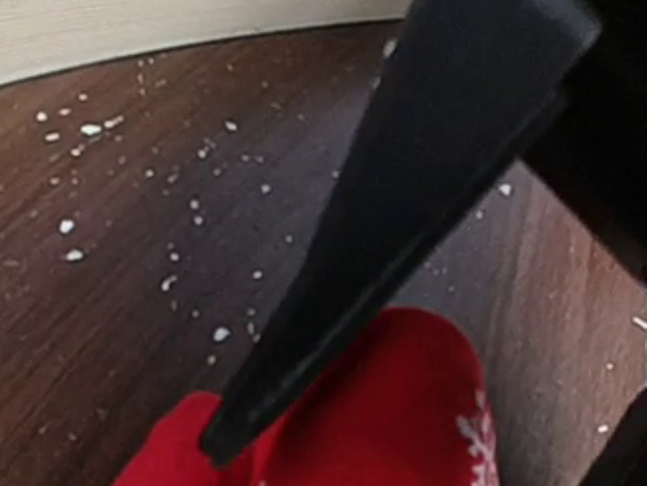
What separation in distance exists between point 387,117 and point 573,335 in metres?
0.148

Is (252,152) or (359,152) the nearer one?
(359,152)

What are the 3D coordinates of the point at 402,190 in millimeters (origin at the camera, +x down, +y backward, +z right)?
(-6, -76, 9)

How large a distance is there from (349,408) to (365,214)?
0.134 feet

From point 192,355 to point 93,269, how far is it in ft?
0.107

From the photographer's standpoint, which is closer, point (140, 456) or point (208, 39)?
point (140, 456)

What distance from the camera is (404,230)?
0.077 meters

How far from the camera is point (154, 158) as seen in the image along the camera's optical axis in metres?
0.189

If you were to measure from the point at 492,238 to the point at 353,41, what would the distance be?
116 mm

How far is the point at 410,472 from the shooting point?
9.6 cm

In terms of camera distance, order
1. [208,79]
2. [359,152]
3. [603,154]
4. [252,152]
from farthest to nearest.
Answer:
[208,79] > [252,152] > [603,154] > [359,152]

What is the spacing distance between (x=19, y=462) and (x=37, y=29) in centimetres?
12.9

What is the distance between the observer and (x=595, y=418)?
0.580ft

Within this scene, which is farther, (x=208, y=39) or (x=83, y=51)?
(x=208, y=39)

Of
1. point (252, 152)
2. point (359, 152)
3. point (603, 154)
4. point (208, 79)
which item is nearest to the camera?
point (359, 152)

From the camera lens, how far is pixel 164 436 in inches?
4.77

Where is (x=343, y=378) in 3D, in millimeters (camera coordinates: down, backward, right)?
(23, -112, 3)

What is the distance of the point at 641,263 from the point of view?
0.120 metres

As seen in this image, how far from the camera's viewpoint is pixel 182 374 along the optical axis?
14.4cm

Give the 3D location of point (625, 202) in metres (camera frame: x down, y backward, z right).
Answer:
(-0.008, -0.113, 0.053)

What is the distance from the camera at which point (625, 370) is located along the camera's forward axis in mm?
196

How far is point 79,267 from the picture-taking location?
0.505 feet

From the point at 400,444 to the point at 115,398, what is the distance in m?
0.065
